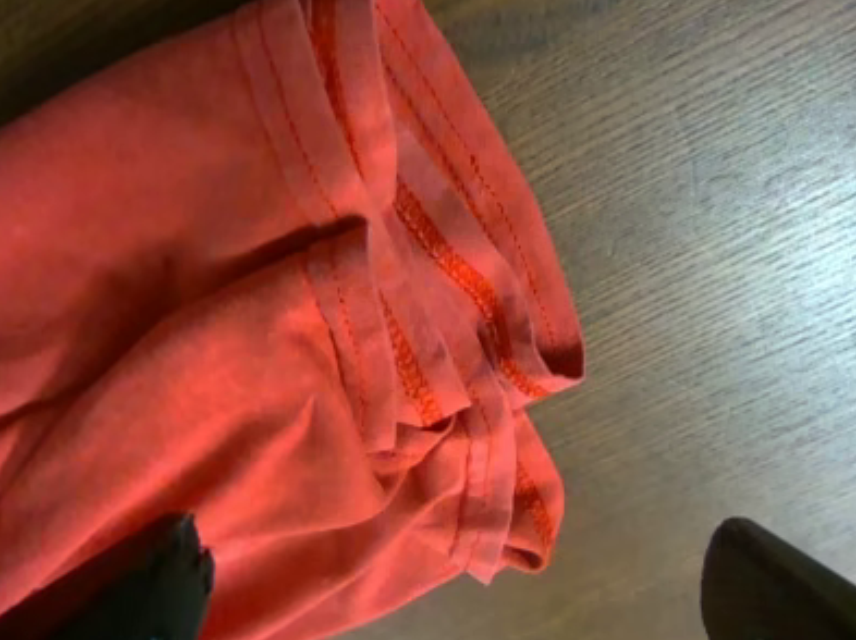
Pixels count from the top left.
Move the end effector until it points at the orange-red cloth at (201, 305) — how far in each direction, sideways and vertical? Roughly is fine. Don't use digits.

left: six centimetres; up: zero centimetres

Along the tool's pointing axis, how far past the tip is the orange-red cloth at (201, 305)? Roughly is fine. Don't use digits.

seven centimetres

